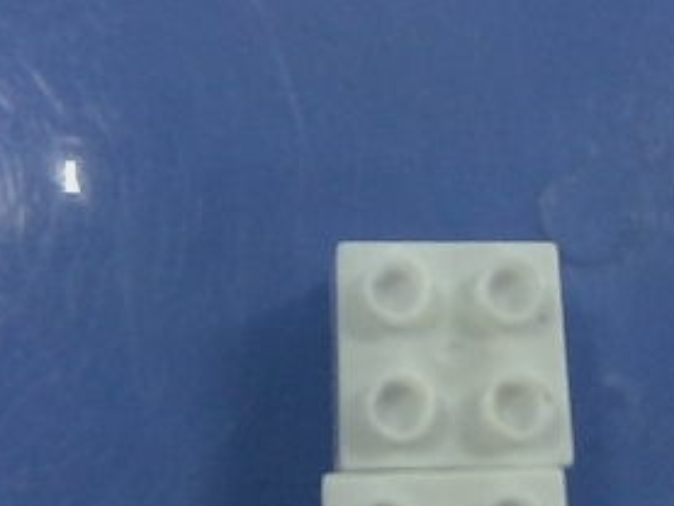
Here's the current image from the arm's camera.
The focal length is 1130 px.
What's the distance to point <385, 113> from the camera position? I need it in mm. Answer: 188 mm
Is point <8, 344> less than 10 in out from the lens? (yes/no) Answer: yes
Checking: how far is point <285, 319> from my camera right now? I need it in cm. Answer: 17.7 cm
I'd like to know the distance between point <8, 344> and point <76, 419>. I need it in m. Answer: 0.016 m
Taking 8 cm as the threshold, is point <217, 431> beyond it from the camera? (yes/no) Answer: yes
